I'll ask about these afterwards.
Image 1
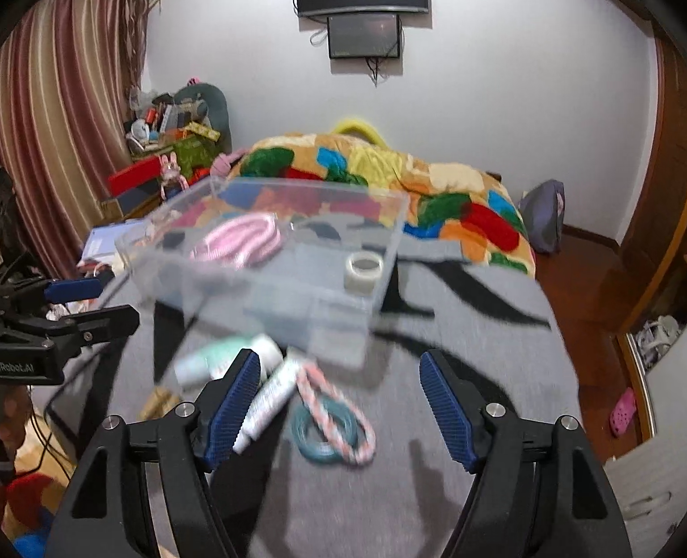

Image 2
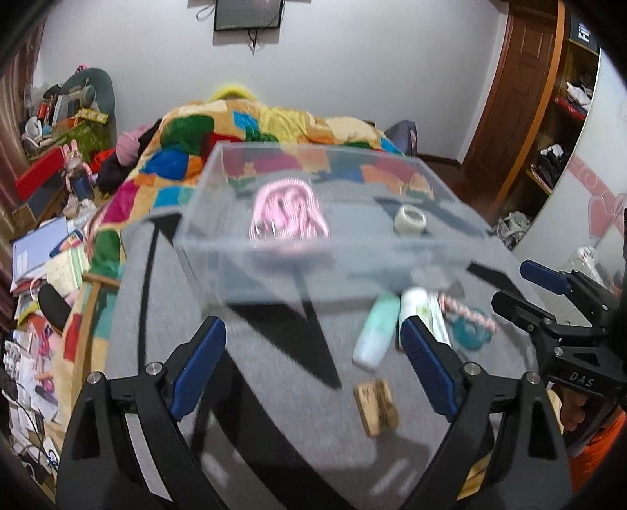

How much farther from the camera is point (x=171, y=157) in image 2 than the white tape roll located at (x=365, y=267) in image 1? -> 27 centimeters.
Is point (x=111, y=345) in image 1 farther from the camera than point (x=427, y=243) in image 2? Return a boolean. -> True
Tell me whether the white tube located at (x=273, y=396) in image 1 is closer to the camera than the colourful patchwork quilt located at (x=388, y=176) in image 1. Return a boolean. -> True
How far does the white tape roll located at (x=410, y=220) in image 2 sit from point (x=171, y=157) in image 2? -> About 59 centimeters.
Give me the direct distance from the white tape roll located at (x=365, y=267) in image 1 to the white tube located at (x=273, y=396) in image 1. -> About 14 centimeters.
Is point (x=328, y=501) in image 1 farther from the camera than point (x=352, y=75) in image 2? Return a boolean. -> False
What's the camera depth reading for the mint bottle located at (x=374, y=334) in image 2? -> About 17 centimeters.
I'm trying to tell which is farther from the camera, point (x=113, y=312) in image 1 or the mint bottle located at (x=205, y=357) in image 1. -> The mint bottle located at (x=205, y=357) in image 1.
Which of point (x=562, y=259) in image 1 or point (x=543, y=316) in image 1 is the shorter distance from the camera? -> Point (x=543, y=316) in image 1.
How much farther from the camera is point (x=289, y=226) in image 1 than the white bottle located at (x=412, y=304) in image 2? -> 14 centimeters.
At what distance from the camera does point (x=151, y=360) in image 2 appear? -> About 14 centimeters.
